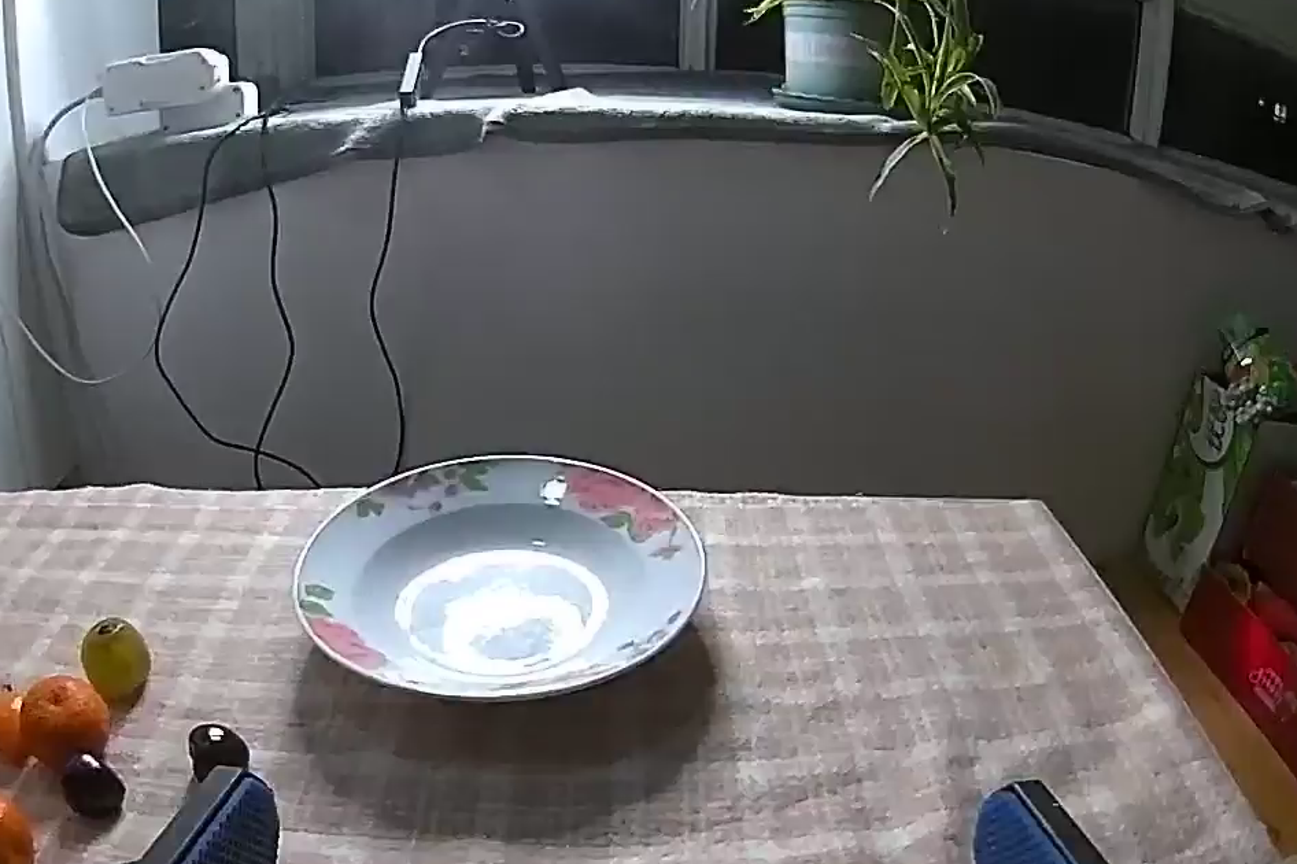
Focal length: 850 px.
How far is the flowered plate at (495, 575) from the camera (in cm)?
36.8
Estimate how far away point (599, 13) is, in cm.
123.6
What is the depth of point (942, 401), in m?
0.762
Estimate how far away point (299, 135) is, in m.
0.609
